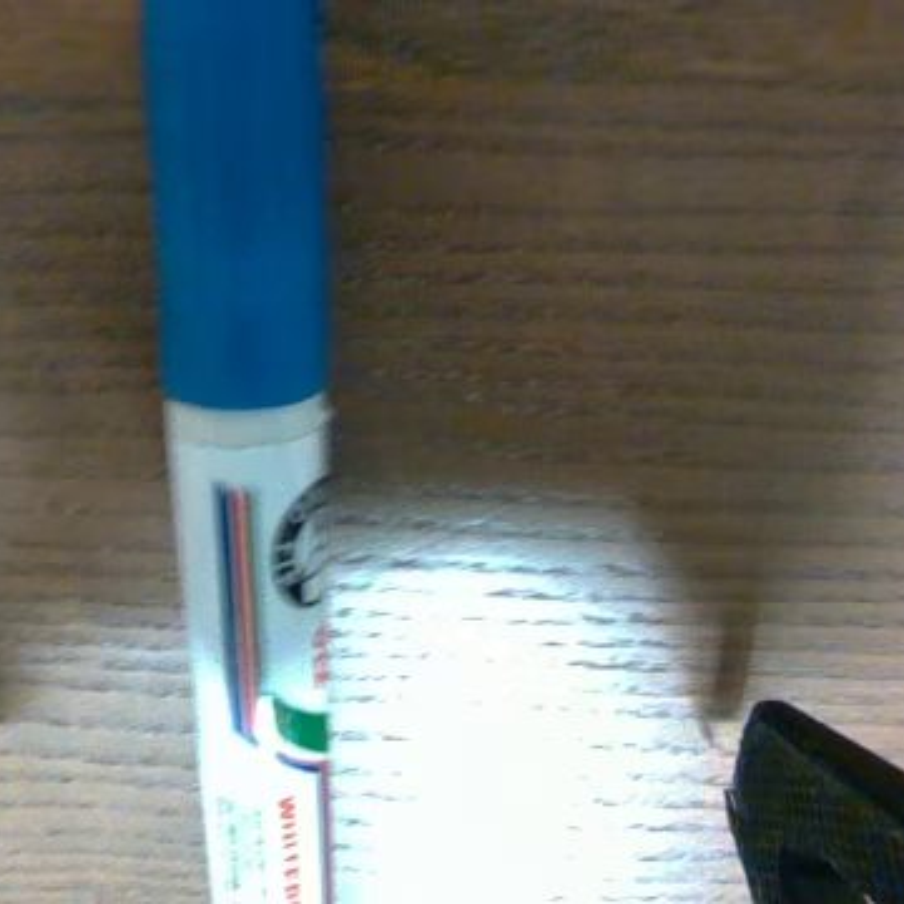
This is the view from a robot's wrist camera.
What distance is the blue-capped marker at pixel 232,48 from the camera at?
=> 2.5 in
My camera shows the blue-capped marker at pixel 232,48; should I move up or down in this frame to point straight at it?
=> up
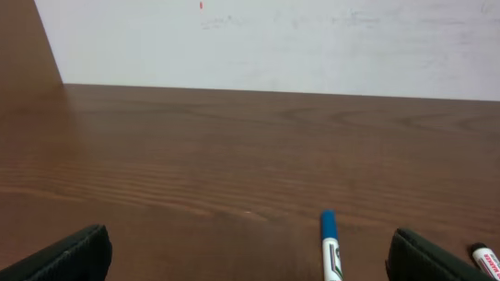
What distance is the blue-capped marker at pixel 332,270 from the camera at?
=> 9.8 in
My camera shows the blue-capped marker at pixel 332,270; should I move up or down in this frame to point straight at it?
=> down
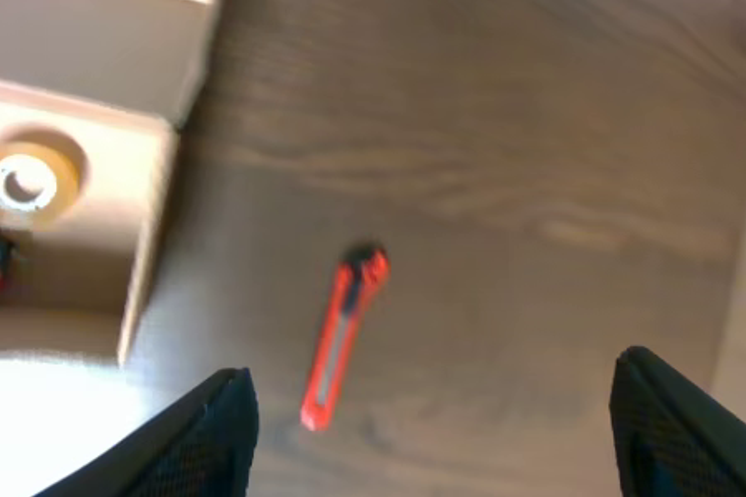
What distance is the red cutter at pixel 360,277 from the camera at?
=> 17.0 in
